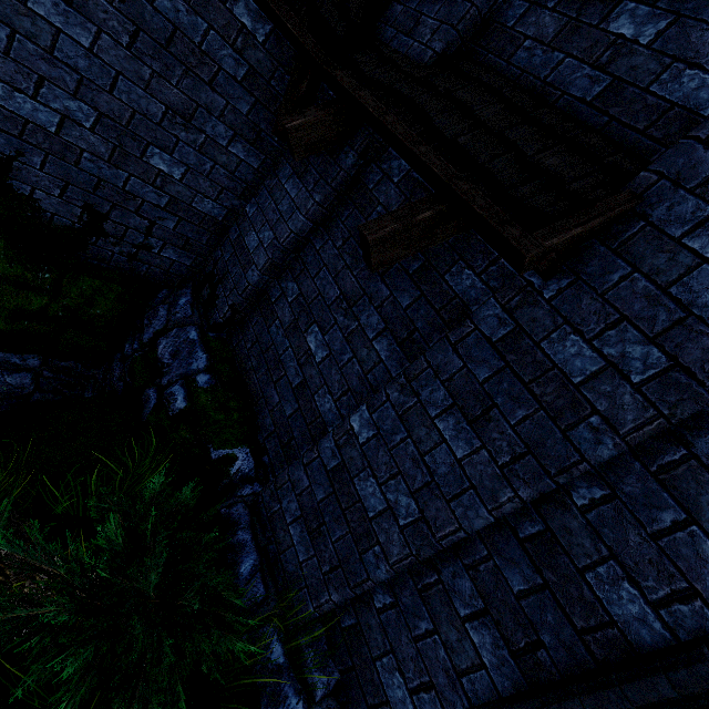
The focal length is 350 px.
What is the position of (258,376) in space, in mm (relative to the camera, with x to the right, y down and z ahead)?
(-997, 225, 3689)

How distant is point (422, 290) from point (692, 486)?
183 cm

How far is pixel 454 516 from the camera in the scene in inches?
79.6

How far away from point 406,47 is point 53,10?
2.62 m

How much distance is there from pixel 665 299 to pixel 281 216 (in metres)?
3.14

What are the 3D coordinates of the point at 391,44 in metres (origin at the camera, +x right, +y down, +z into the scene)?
(0.32, -2.68, 3.07)

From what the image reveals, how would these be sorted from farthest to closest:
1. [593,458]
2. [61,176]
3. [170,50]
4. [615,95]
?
[61,176] → [170,50] → [615,95] → [593,458]

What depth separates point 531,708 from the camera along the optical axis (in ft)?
5.75

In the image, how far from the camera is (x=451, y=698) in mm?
2055

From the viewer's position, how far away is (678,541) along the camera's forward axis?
1611 mm

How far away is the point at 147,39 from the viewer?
2844 mm

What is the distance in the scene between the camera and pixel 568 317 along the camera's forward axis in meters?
1.86

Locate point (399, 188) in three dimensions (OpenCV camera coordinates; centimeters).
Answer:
(38, -140, 299)

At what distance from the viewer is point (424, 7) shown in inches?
115

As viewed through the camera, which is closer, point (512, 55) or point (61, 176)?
point (512, 55)

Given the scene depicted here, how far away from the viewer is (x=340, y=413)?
293 cm

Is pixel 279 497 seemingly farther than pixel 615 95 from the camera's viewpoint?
Yes

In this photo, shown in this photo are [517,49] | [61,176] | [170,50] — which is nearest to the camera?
[517,49]

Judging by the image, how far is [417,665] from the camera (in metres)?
2.20

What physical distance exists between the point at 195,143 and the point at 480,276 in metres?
3.11

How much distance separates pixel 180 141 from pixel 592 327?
3.88m

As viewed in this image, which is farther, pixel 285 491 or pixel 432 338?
pixel 285 491

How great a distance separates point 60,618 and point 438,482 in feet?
6.33
